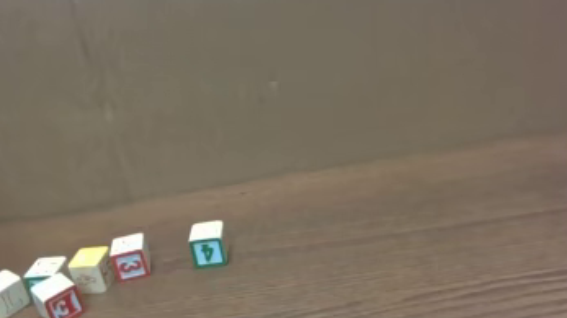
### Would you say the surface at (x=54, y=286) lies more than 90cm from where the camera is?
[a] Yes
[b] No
b

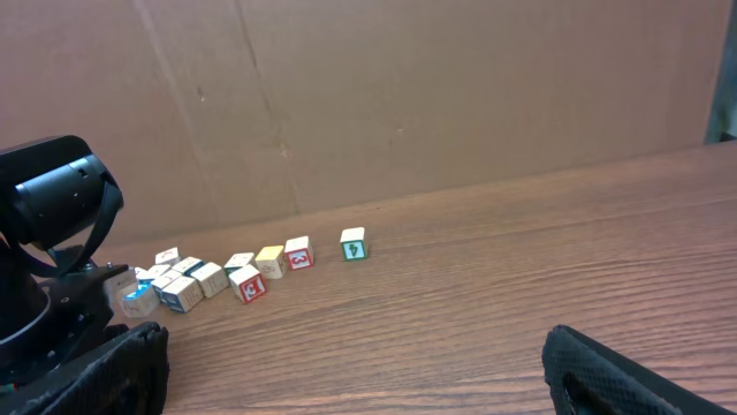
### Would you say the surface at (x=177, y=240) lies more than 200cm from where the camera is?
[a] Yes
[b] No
b

